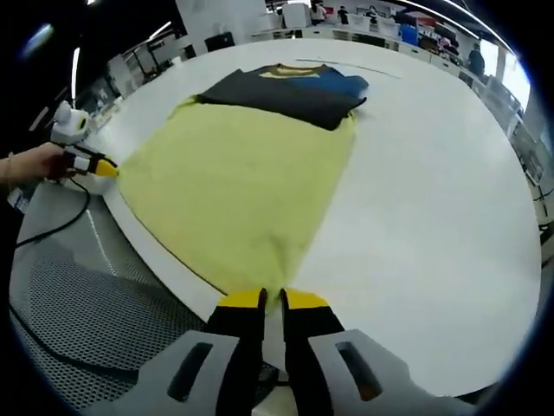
Of the surface at column 323, row 121 and the surface at column 170, row 111, which has the smaller depth? Answer: surface at column 323, row 121
The surface at column 144, row 90 vs the surface at column 288, row 99: is the first one farther from the camera? Answer: Yes
In terms of distance to the camera, which is greater: the surface at column 354, row 134 or the surface at column 191, row 100? Answer: surface at column 191, row 100
Please report the distance between the lens and the surface at column 144, row 230. Give it in cm. Roughly is fine. Just the number. Answer: 17
What is the true 3D distance from the surface at column 288, row 99 to the surface at column 144, row 90? Give it in cm. Roughly is fine. Just the number. Answer: 125
